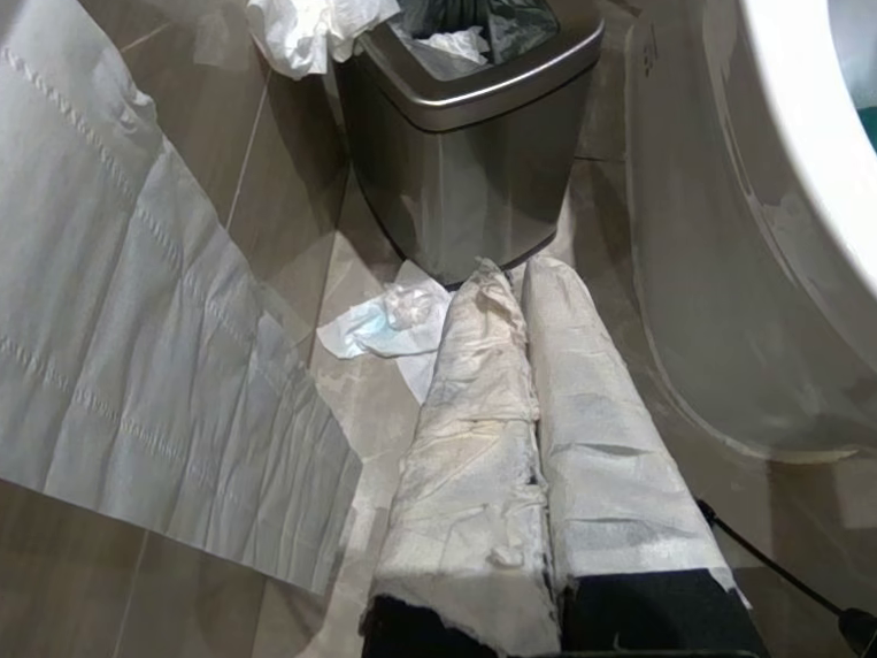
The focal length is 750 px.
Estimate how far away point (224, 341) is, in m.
0.27
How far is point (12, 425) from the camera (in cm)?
15.6
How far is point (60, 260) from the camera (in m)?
0.17
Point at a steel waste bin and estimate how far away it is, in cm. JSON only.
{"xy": [463, 135], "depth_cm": 56.8}
